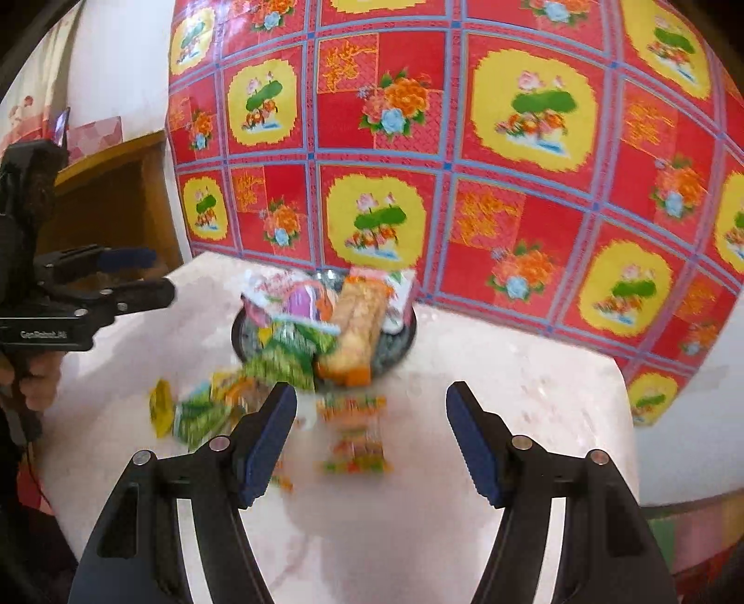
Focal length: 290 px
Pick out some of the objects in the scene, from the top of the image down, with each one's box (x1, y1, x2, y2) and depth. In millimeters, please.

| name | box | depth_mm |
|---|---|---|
| dark round plate | [231, 269, 417, 391] | 245 |
| orange bread package | [316, 277, 391, 387] | 228 |
| green snack packet | [244, 322, 336, 392] | 186 |
| yellow candy wrapper | [258, 326, 273, 347] | 228 |
| yellow candy wrapper | [210, 370, 242, 402] | 196 |
| yellow candy wrapper | [149, 379, 175, 438] | 171 |
| green snack packet | [173, 382, 232, 452] | 149 |

